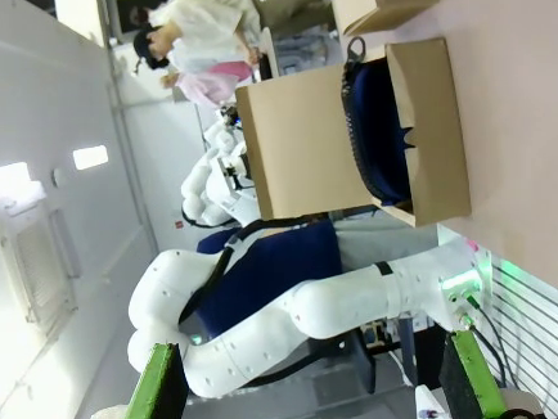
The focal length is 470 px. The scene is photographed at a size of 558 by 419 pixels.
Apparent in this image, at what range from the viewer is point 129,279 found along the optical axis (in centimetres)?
490.0

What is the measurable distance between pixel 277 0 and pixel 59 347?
261.7 centimetres

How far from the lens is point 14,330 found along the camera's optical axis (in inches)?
90.92

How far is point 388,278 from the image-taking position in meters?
0.893

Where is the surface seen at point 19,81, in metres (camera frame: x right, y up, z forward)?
(-1.968, 0.990, 3.117)

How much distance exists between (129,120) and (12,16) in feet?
9.903

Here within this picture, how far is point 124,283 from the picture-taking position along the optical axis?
4.660 metres

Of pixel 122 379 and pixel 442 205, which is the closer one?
pixel 442 205

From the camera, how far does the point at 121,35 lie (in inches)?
238.20

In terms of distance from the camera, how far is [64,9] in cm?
545.4

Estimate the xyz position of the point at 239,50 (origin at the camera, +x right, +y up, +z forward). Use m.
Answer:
(-0.239, 0.967, 2.747)

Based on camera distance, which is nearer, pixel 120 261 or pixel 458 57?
pixel 458 57

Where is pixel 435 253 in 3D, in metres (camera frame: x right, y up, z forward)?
(0.320, -0.089, 0.923)

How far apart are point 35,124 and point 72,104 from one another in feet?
3.529

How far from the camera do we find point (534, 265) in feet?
1.562

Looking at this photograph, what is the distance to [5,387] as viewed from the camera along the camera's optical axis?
2.042 m

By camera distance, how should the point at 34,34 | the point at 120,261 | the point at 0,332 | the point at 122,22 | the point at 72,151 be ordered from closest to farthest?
1. the point at 0,332
2. the point at 34,34
3. the point at 72,151
4. the point at 120,261
5. the point at 122,22

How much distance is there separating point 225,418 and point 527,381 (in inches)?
153.18

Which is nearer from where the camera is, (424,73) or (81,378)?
(424,73)

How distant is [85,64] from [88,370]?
138.56 inches

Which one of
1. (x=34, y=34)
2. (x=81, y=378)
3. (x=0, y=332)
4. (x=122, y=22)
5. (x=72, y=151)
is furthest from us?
(x=122, y=22)

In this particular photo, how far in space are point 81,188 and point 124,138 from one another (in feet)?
7.053

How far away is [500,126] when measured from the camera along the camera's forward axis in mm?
490
